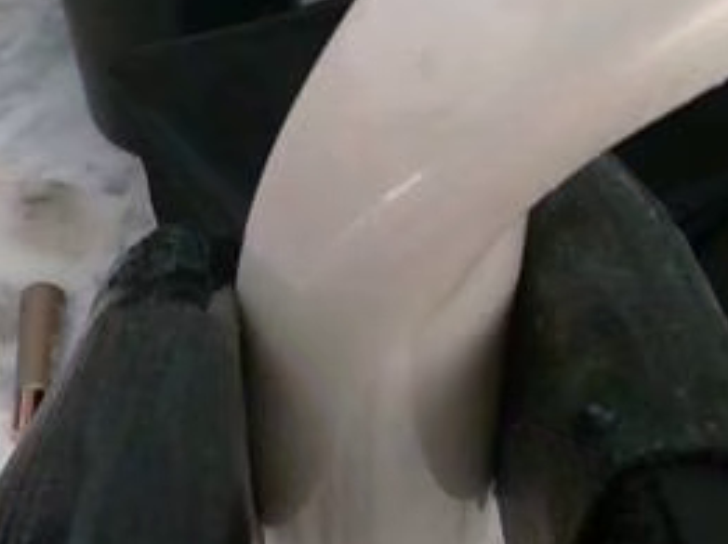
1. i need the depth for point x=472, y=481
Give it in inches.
It's about 3.4 inches away.
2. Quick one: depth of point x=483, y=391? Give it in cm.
7.9 centimeters, roughly.
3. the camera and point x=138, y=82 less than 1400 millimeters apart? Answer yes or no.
yes
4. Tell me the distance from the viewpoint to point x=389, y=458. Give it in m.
Its depth is about 0.080 meters.
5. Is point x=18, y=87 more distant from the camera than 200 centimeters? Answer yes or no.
no
